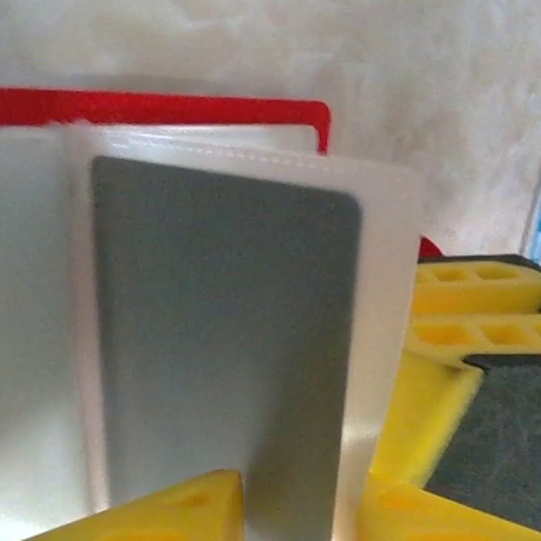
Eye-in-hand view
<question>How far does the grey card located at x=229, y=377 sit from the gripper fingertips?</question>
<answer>2.5 cm</answer>
